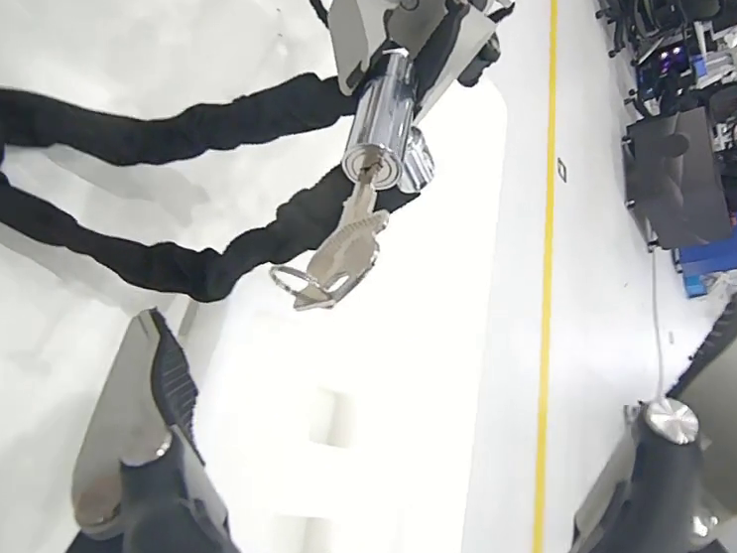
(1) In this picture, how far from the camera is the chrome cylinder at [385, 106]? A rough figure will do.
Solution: Approximately 0.16m
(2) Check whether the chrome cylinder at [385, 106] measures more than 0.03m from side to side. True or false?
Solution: False
